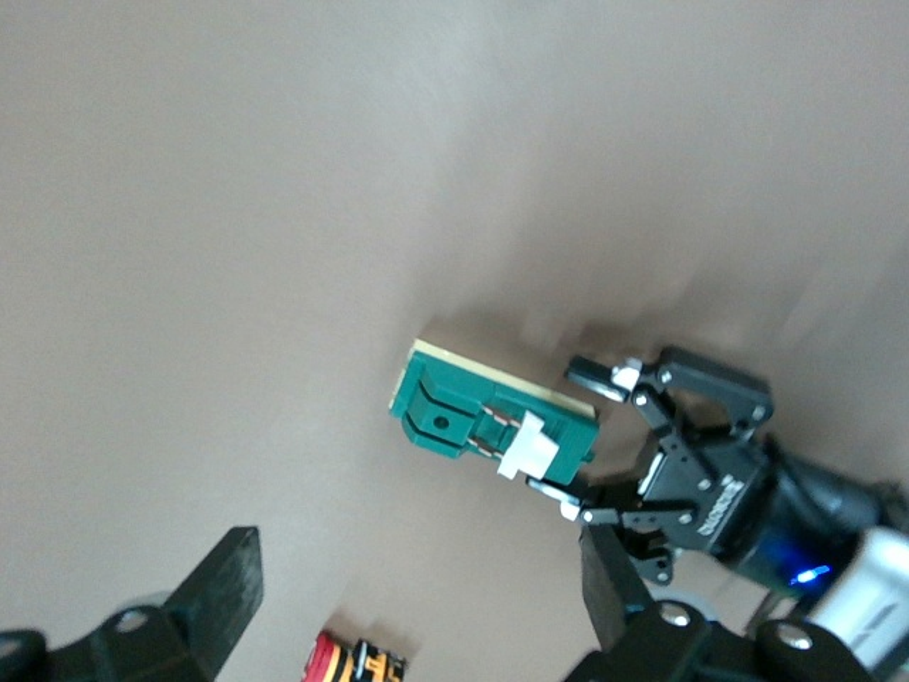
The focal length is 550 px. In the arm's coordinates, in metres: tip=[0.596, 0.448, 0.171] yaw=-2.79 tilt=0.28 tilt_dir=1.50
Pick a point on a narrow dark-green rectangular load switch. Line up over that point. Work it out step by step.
Narrow dark-green rectangular load switch: at (456, 405)
Spot straight below the gripper: (471, 335)
Gap right in the picture ≈ -0.003 m
Gap up in the picture ≈ -0.023 m
Picture right, in the arm's axes = (cos(yaw), sin(yaw)) = (cos(-2.79), sin(-2.79)) = (-0.939, -0.344)
Picture up, in the arm's axes = (-sin(yaw), cos(yaw)) = (0.344, -0.939)
Move = gap right × picture right + gap up × picture up = -0.003 × (-0.939, -0.344) + (-0.023) × (0.344, -0.939) = (-0.005, 0.023) m
Target = tip + move = (0.596, 0.448) + (-0.005, 0.023) = (0.591, 0.471) m
Length of the move = √((-0.005)² + 0.023²) = 0.024 m
Already lined up (within 0.02 m)? 0.024 ≥ 0.02, so no
